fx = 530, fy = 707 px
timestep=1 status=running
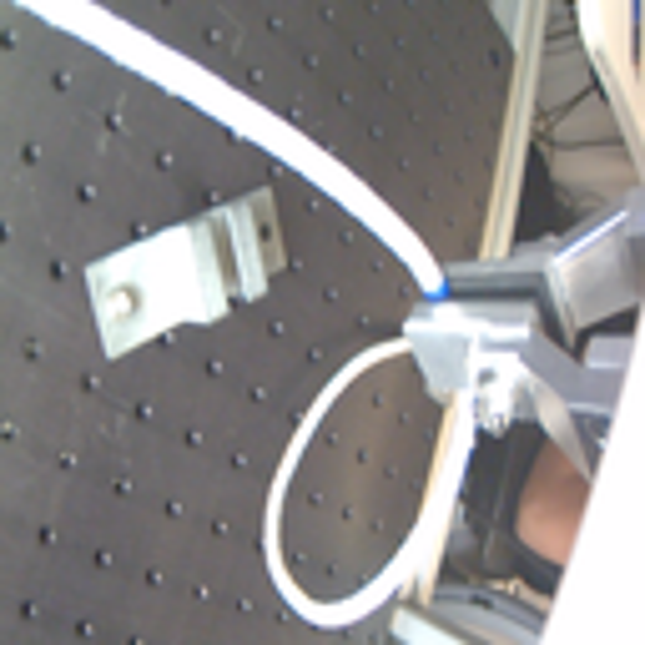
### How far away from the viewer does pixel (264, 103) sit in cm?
Around 23.9 centimeters.

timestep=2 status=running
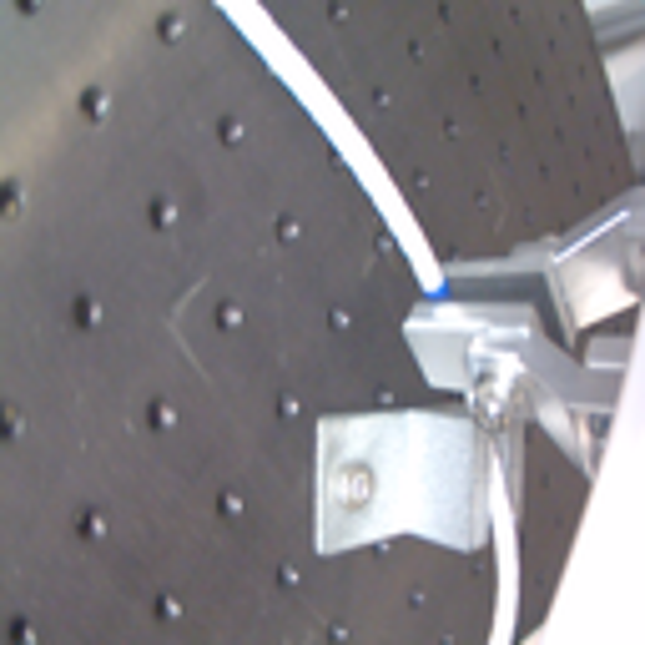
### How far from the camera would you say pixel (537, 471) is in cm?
Estimated at 21.6 centimeters.

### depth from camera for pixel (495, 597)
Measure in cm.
Pixel (495, 597) sits about 19.8 centimeters away.

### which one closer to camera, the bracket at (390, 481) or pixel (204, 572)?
Pixel (204, 572) sits closer.

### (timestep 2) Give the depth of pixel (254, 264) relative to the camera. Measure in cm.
Maybe 13.3 centimeters.

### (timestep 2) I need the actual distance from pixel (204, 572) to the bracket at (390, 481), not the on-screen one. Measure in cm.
My estimate is 6.1 centimeters.

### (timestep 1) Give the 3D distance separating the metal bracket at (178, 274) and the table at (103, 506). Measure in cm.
About 7.7 centimeters.

